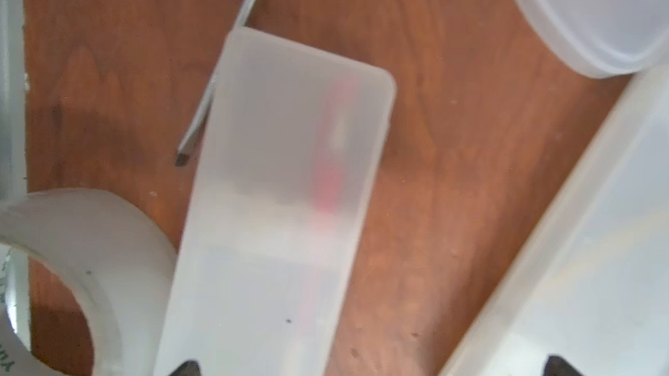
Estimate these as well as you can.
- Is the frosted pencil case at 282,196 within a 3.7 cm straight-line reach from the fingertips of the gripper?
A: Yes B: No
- B
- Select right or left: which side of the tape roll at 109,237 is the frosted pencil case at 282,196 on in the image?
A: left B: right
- B
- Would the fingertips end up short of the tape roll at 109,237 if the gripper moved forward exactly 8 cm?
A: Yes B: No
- B
